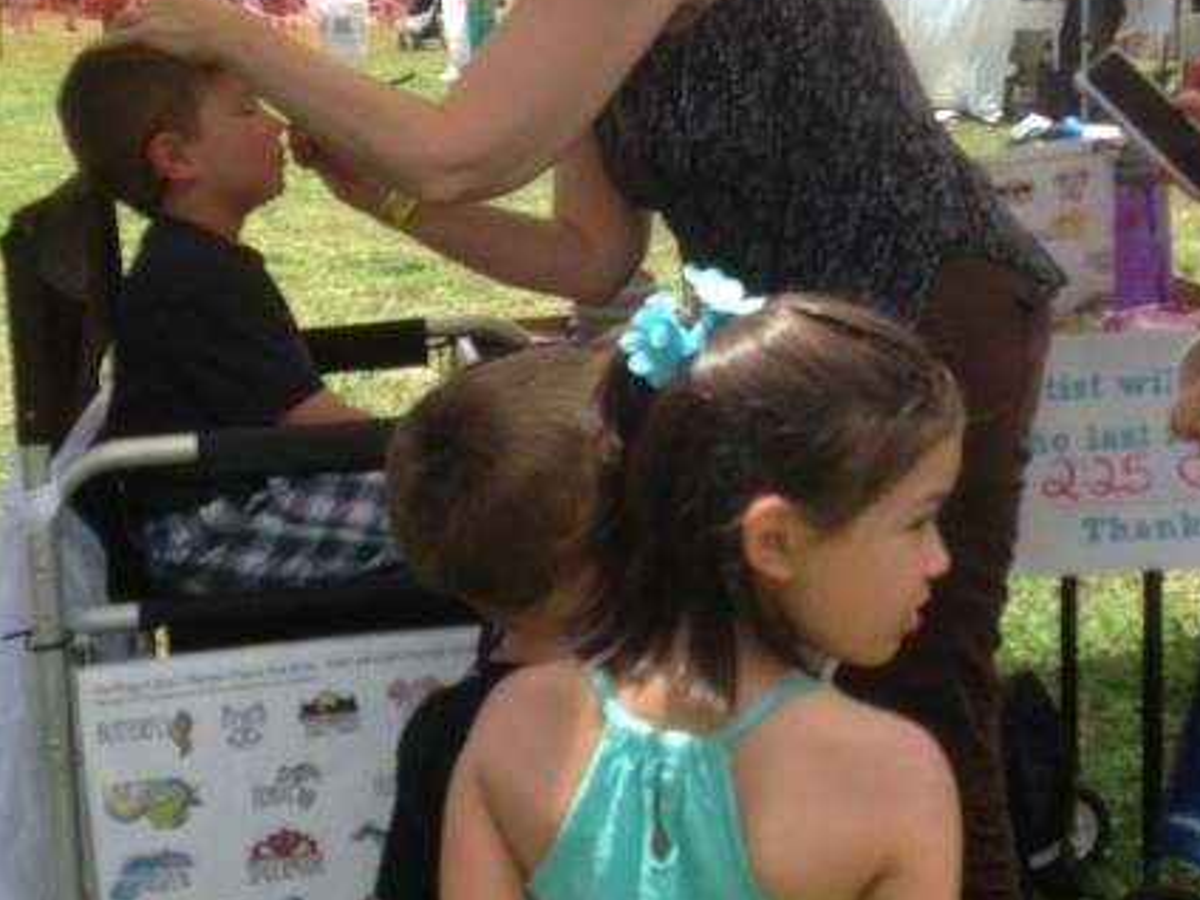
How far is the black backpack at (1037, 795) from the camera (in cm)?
345.4
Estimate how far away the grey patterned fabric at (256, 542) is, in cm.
241.6
